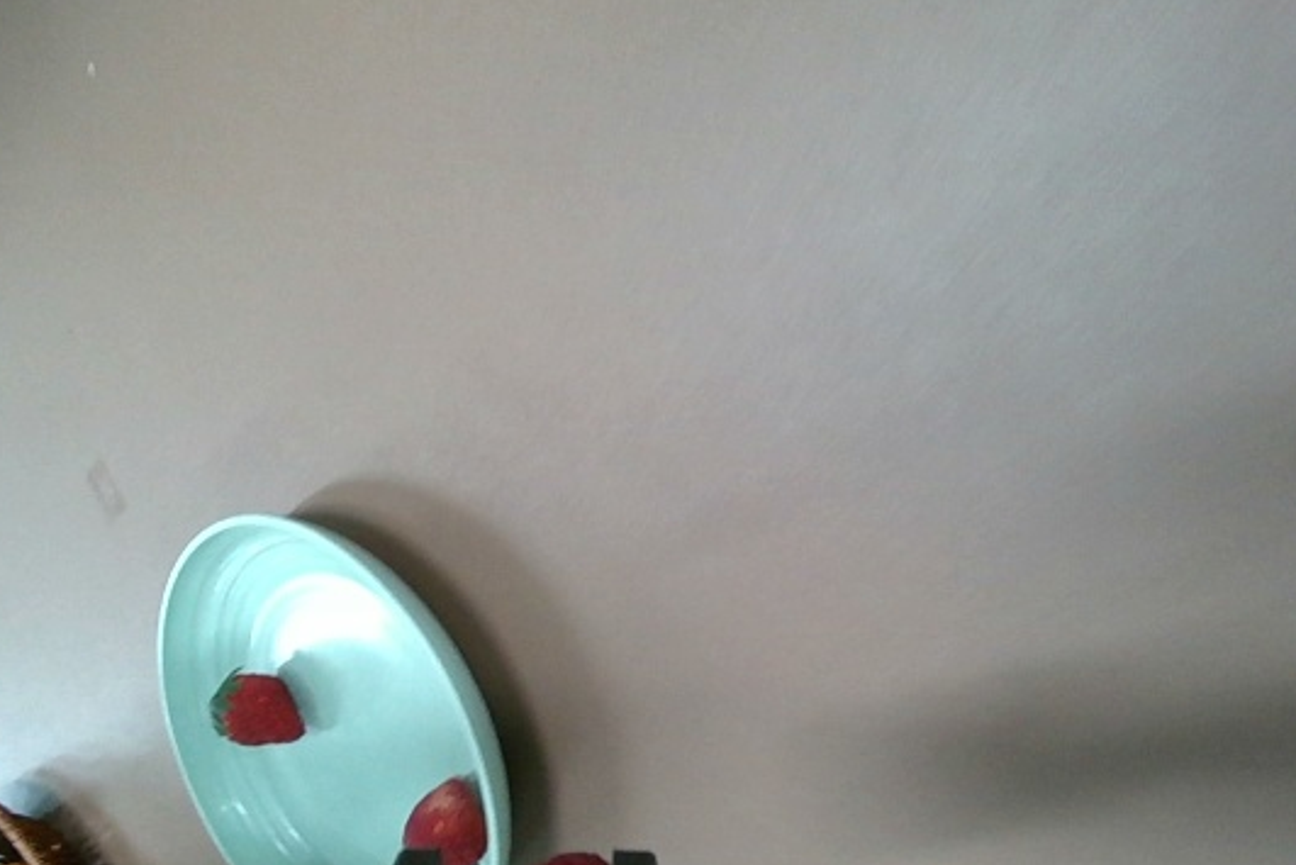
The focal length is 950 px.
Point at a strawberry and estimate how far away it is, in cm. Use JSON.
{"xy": [254, 707], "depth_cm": 38.5}
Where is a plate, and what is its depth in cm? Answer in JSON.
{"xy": [271, 595], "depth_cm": 39.1}
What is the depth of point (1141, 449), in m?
0.201
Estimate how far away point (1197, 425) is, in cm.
19.4
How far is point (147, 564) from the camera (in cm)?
45.5
